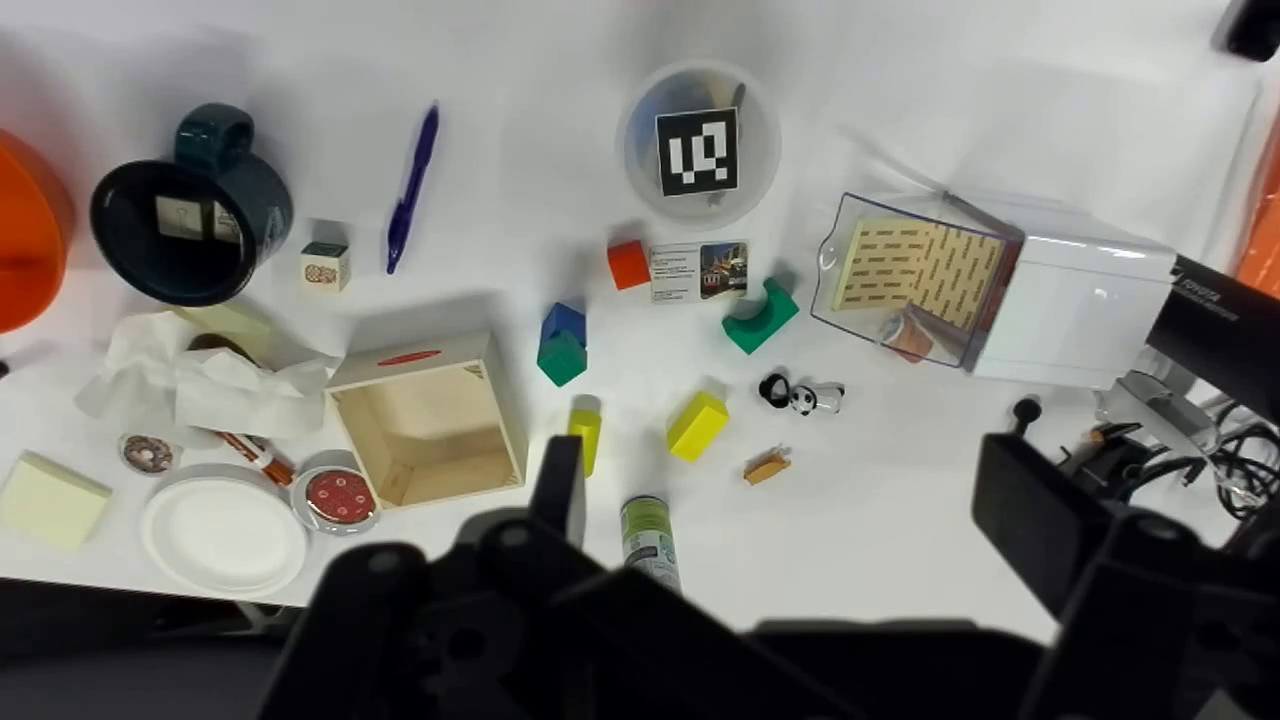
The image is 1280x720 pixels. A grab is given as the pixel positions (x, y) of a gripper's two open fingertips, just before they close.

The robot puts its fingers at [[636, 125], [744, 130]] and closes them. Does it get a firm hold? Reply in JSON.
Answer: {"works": true}

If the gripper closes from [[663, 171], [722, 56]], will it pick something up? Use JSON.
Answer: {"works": false, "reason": "finger_hits_object"}

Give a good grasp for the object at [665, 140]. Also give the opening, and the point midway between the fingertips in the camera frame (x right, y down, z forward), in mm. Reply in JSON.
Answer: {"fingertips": [[637, 154], [744, 143]], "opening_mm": 78, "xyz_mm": [33, -157, 530]}

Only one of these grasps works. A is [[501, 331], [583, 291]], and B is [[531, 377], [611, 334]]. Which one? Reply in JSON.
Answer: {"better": "B", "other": "misses"}

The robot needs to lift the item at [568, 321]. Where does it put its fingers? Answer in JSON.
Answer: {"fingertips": [[532, 373], [599, 323]]}

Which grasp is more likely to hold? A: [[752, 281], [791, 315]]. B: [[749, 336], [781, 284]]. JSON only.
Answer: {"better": "A", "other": "finger_hits_object"}

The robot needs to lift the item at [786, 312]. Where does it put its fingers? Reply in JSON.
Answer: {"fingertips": [[736, 352], [785, 272]]}

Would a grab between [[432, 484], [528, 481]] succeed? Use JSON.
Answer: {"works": false, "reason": "finger_hits_object"}

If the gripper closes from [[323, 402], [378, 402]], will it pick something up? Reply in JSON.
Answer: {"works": true}

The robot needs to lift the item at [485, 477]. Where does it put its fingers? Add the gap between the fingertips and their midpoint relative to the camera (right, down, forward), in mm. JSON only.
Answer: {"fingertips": [[435, 400], [531, 404]], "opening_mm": 88, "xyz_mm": [-150, 33, 680]}

